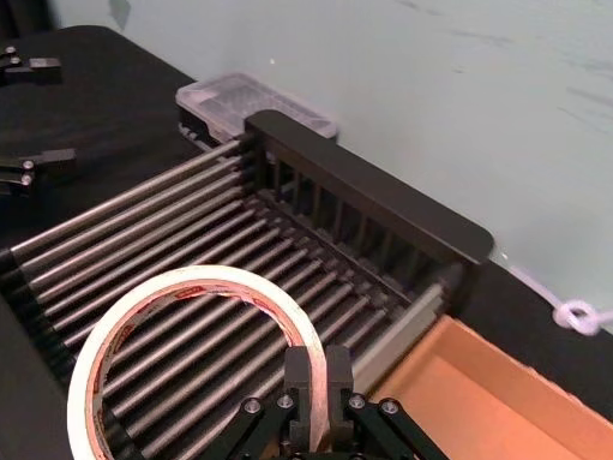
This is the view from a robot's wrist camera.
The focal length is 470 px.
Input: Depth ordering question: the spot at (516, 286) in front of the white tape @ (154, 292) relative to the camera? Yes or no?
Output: No
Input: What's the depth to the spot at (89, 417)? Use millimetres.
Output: Approximately 167 mm.
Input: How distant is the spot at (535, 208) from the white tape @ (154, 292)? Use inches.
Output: Around 11.1 in, point to point.
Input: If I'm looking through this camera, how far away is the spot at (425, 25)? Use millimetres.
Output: I'd say 343 mm.
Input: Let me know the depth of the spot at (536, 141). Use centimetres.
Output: Its depth is about 32.2 cm.
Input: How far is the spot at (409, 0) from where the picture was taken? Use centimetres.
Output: Roughly 34.1 cm.
